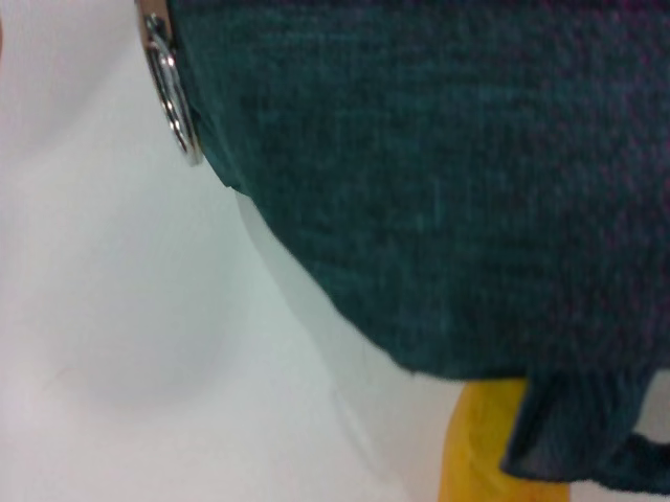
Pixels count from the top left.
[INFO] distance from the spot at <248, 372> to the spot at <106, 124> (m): 0.12
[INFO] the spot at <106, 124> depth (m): 0.26
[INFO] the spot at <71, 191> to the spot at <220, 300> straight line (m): 0.07
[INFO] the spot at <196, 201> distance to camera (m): 0.25
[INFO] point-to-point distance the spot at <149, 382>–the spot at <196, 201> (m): 0.07
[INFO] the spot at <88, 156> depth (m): 0.25
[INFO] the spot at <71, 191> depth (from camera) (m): 0.25
